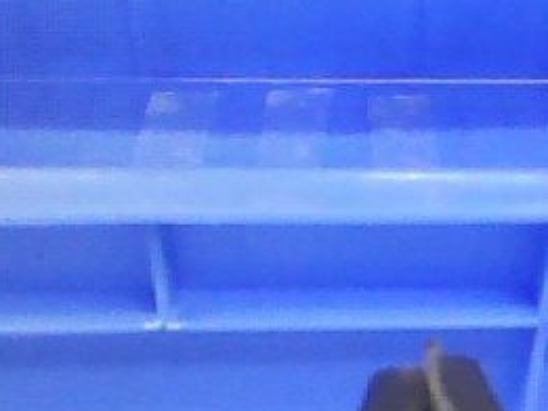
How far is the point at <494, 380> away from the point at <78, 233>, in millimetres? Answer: 82 millimetres.
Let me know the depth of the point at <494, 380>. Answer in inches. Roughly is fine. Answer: 8 inches.
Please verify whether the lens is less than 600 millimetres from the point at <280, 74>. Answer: Yes.
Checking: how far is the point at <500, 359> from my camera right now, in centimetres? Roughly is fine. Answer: 19 centimetres.
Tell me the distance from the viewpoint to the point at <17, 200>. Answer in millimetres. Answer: 174 millimetres.
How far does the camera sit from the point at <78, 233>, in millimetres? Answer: 179 millimetres.
